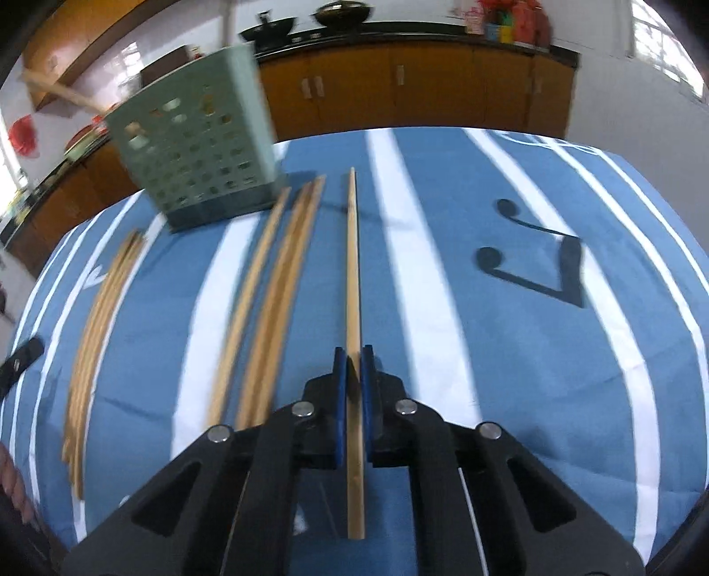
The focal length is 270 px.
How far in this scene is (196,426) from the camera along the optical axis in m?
0.115

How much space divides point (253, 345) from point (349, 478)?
88 millimetres

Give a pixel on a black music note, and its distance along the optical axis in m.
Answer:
(571, 270), 0.146 m

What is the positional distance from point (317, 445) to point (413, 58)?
1.411 metres

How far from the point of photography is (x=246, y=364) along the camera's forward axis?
0.448 ft

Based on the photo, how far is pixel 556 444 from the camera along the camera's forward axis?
0.287 feet

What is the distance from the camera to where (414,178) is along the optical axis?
22.6 centimetres

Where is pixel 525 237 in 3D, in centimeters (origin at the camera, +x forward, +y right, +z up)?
(16.9, 12.6, 3.8)

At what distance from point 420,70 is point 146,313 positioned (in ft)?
4.559

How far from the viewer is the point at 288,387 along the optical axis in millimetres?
127

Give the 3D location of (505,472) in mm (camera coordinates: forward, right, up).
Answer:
(45, 35, -43)

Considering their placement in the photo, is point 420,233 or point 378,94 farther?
point 378,94

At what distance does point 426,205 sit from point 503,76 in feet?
4.770

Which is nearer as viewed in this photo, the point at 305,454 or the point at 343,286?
the point at 305,454

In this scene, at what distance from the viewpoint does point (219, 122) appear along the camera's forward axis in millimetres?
153

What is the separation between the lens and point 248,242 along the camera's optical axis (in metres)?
0.198

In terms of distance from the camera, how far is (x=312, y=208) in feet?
0.676
